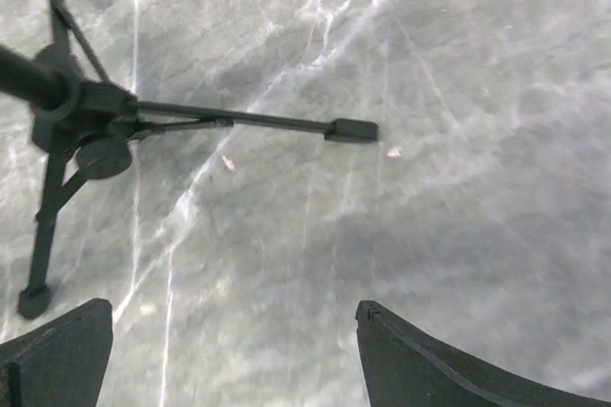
To grasp the tripod at pixel (86, 111), the jaws have to slide left.
Along the gripper's pointing direction, the tripod at pixel (86, 111) lies ahead of the fingertips by 65 mm.
